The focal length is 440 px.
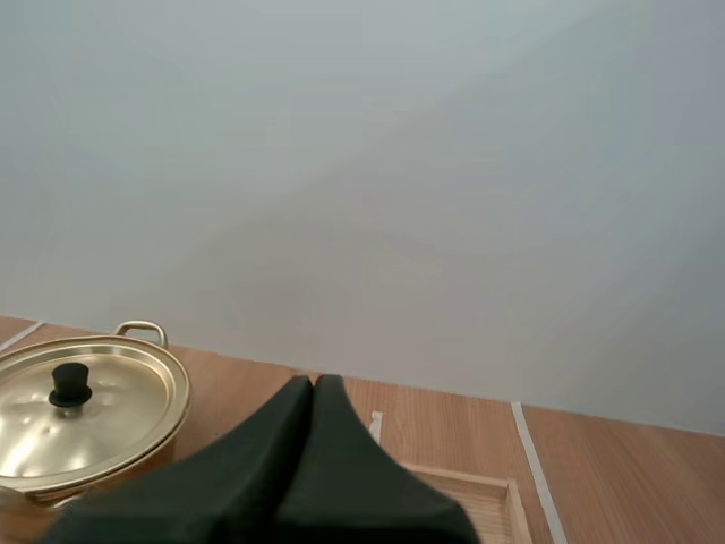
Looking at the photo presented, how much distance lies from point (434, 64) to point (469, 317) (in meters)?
0.264

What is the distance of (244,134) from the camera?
444 millimetres

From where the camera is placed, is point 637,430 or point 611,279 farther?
point 637,430

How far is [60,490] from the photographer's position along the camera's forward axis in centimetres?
27.2

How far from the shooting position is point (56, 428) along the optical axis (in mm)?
308

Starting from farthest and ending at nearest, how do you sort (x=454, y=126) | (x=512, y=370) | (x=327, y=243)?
1. (x=512, y=370)
2. (x=327, y=243)
3. (x=454, y=126)

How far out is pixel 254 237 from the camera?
487 mm

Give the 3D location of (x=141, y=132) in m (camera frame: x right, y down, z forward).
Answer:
(-0.235, -0.151, 0.456)

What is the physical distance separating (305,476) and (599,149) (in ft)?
1.455

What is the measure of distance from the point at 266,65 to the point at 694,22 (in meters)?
0.375

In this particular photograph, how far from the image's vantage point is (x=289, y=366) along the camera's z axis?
0.546 m

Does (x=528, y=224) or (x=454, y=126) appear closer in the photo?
(x=454, y=126)

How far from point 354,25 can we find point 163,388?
1.187 feet

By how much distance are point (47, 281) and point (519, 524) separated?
587 mm

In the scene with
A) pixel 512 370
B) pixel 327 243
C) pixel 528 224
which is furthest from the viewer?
pixel 512 370

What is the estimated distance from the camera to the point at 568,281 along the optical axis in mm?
463

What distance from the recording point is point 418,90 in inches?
16.14

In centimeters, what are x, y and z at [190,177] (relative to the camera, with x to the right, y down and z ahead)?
(-18.7, -10.6, 46.8)

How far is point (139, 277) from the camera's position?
1.719 ft

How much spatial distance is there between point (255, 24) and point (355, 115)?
122 millimetres

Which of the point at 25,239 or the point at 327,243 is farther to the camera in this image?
the point at 25,239

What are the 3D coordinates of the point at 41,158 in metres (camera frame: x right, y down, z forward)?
(-0.358, -0.131, 0.480)

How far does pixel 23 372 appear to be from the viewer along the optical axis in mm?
359
